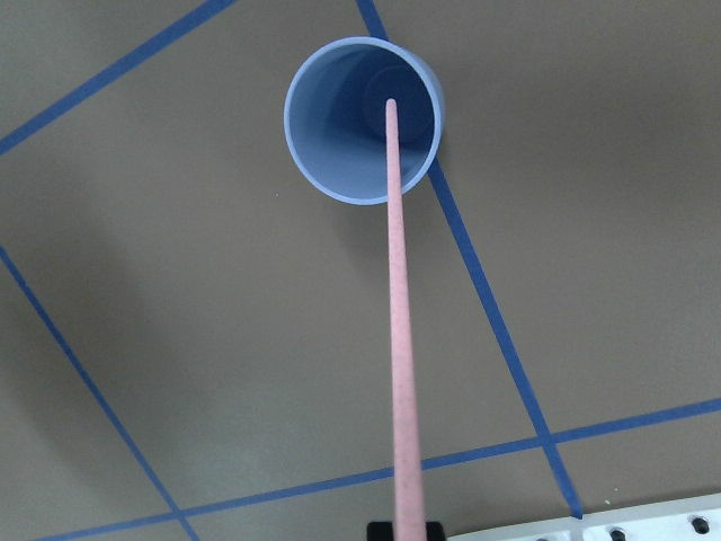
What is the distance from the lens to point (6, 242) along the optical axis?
475 mm

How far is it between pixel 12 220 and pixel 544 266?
45.2cm

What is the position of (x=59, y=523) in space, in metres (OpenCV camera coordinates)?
(-0.366, 0.308, 0.627)

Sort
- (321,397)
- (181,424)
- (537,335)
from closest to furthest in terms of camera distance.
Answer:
(537,335)
(321,397)
(181,424)

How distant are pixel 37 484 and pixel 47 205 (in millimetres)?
363

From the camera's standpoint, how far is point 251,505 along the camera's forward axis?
0.530 m

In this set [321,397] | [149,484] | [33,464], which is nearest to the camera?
[321,397]

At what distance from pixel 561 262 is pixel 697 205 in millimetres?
87

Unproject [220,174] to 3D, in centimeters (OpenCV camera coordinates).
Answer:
(-10.7, -7.2, 39.5)

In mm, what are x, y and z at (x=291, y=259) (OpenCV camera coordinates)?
(-55, -7, 409)

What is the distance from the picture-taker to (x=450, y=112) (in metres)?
0.338

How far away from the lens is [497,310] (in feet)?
1.256

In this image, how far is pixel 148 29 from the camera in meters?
0.366

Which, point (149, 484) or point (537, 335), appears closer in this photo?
point (537, 335)

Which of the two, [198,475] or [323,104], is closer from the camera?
[323,104]

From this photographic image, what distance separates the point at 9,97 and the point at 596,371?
50.2 cm

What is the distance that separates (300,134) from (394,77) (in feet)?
0.328

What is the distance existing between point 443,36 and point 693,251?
21.0 cm

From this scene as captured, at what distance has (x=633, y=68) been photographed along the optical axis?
304 millimetres

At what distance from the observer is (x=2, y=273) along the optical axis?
490mm

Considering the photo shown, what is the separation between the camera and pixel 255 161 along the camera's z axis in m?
0.385

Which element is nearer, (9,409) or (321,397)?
(321,397)

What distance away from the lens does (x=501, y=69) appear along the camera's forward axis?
0.321 meters
